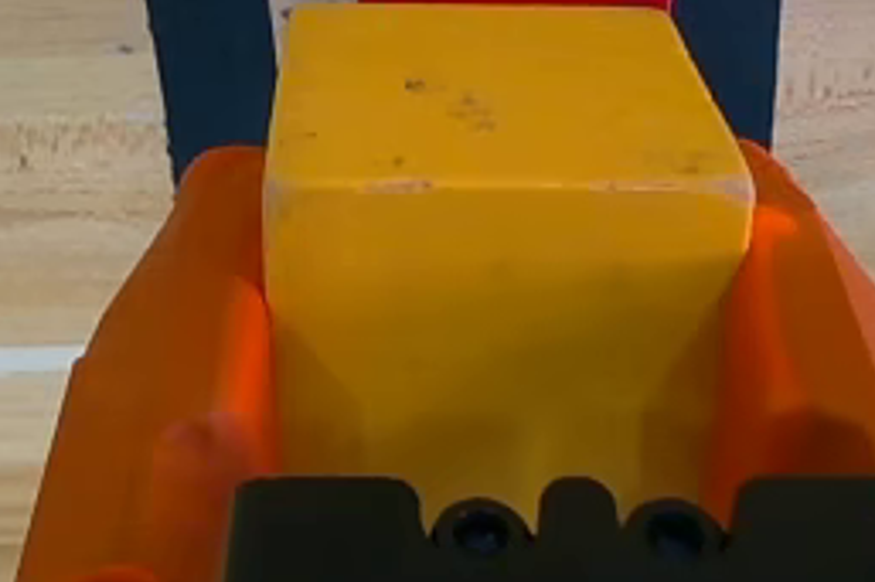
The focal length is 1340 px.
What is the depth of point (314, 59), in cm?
13.1
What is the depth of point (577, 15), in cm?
14.1
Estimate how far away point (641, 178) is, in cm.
11.6
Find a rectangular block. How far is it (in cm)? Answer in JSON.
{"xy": [505, 185], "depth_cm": 11.5}
